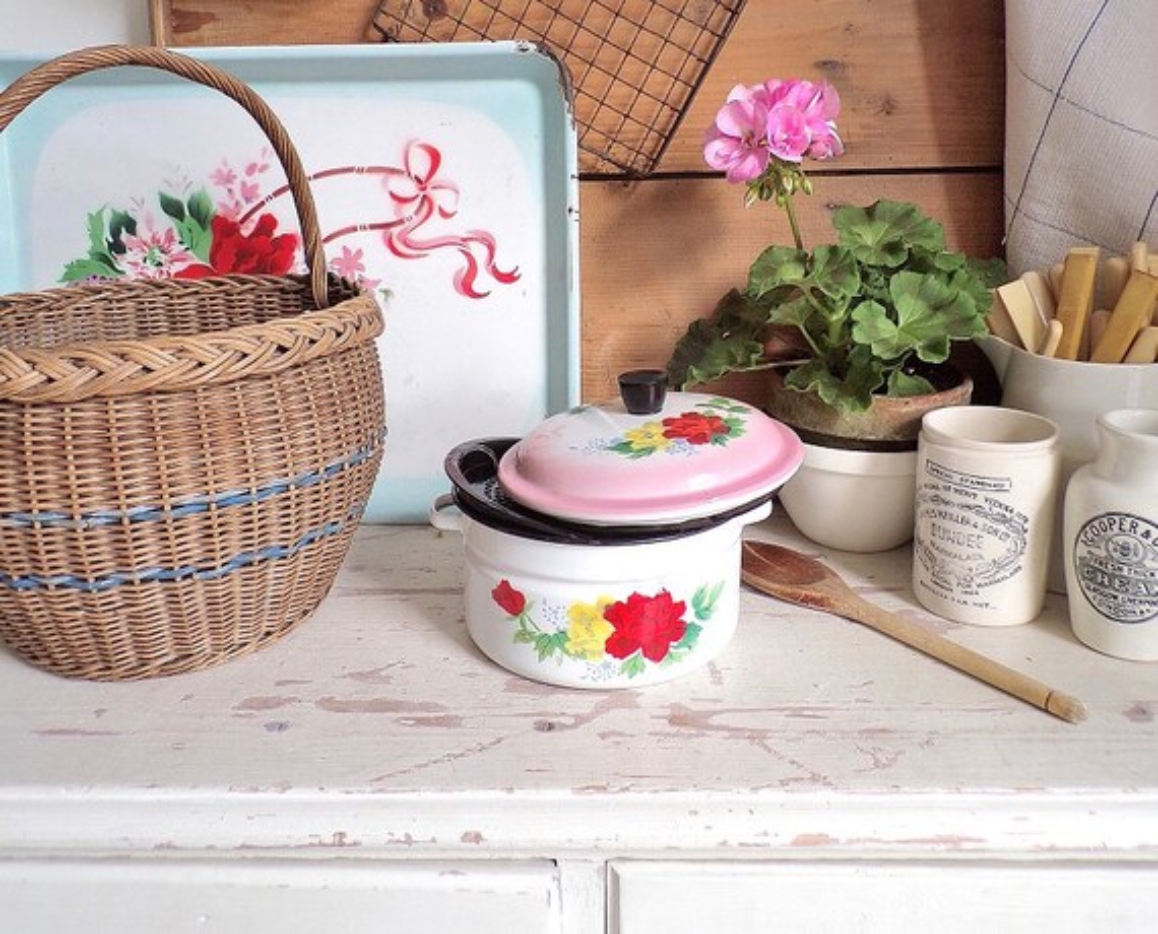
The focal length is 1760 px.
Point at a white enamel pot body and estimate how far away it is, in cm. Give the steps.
Pixel: (602, 602)
Edge pixels: (468, 606), (736, 597)
Size in the image = sqrt((736 - 468)**2 + (606 - 597)**2) = 268 px
Real size ~ 14.4 cm
Depth = focal length * real size / size in the image = 1760 * 14.4 / 268 = 94.6 cm
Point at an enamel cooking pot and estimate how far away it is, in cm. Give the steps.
Pixel: (614, 532)
Edge pixels: (468, 626), (785, 427)
Size in the image = sqrt((785 - 468)**2 + (626 - 427)**2) = 374 px
Real size ~ 20.1 cm
Depth = focal length * real size / size in the image = 1760 * 20.1 / 374 = 94.6 cm
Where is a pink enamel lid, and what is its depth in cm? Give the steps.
Pixel: (649, 455)
Edge pixels: (498, 468), (803, 447)
Size in the image = sqrt((803 - 498)**2 + (468 - 447)**2) = 306 px
Real size ~ 16.4 cm
Depth = focal length * real size / size in the image = 1760 * 16.4 / 306 = 94.3 cm
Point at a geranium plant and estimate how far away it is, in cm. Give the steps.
Pixel: (840, 283)
Edge pixels: (730, 96), (901, 392)
Size in the image = sqrt((901 - 730)**2 + (392 - 96)**2) = 342 px
Real size ~ 21.0 cm
Depth = focal length * real size / size in the image = 1760 * 21.0 / 342 = 108.1 cm
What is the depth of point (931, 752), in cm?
89.9
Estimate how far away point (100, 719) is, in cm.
93.9
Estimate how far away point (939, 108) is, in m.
1.182
